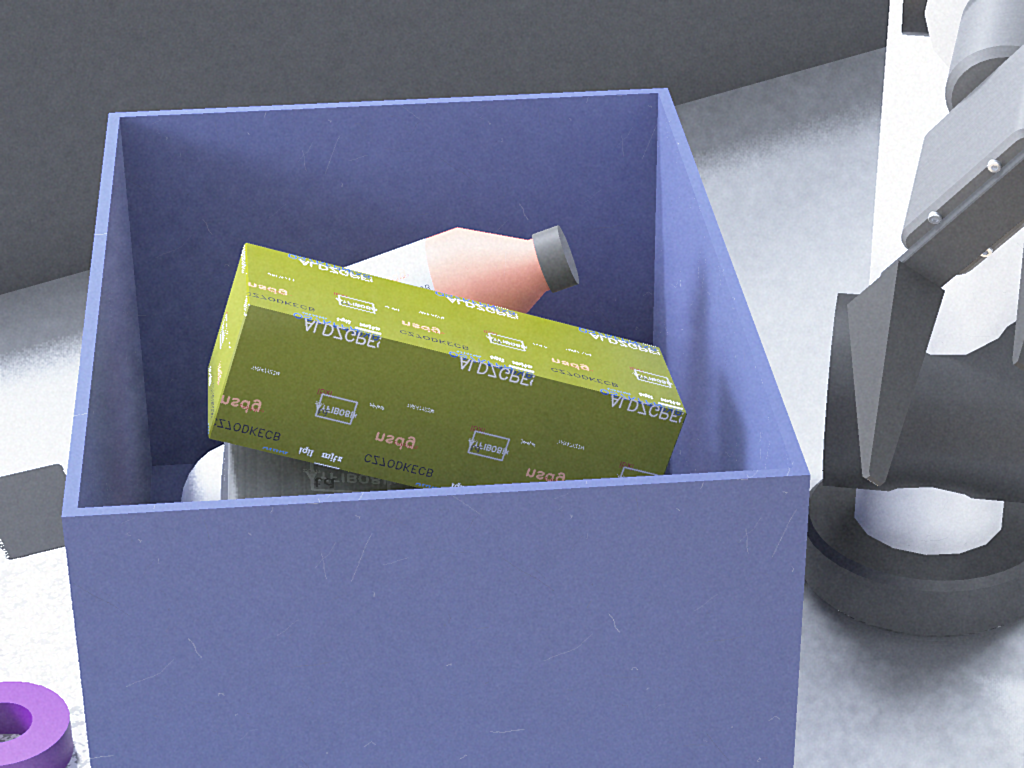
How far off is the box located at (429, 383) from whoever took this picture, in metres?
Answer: It's about 1.11 meters away.
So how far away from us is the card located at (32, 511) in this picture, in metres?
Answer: Looks like 1.41 meters.
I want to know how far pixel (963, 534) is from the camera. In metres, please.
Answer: Around 1.30 meters.
